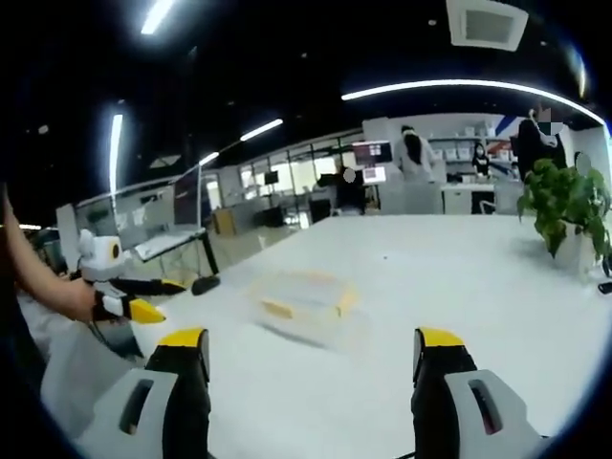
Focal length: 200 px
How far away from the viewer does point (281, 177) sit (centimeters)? ~553.6 centimeters
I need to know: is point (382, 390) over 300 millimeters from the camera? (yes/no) No
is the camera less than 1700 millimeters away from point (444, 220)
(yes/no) Yes
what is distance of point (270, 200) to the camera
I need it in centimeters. ~536.8 centimeters
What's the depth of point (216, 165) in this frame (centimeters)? ~517.5 centimeters
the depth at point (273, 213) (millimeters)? ~5120 millimeters
